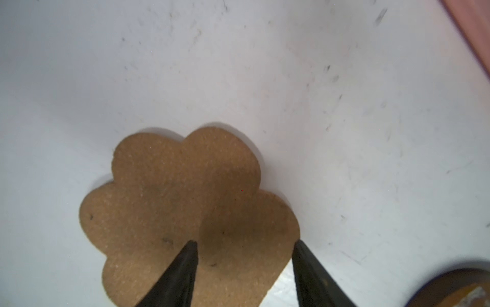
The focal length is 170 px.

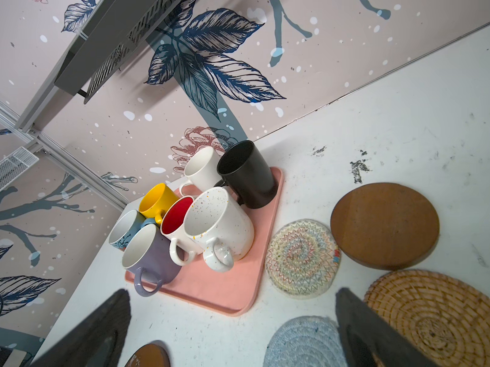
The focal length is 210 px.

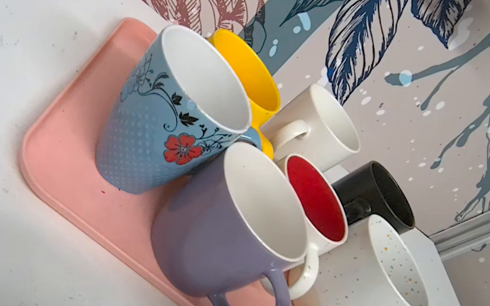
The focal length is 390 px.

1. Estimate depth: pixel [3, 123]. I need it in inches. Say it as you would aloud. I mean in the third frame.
ten inches
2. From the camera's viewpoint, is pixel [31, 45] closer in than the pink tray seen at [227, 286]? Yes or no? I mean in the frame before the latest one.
no
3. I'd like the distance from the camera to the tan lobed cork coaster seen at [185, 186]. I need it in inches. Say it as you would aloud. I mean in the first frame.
four inches
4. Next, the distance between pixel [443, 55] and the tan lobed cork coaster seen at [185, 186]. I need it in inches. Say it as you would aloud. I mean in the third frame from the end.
seven inches
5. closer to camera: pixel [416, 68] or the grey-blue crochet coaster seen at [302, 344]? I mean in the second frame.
the grey-blue crochet coaster seen at [302, 344]
